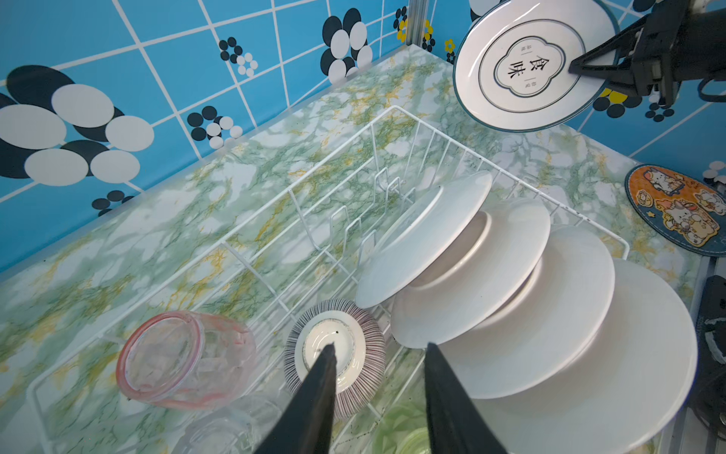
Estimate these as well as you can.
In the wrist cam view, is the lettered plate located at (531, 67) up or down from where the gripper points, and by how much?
95 mm up.

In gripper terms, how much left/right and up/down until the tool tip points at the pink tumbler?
156 mm to the left and 104 mm down.

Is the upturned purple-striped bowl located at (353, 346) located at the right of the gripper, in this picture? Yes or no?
No.

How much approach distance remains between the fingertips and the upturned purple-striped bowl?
About 103 mm.

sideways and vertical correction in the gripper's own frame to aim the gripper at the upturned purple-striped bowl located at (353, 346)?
23 mm to the left and 131 mm down.

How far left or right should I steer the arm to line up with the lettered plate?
221 mm to the right.

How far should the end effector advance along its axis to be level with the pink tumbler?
About 74 mm.

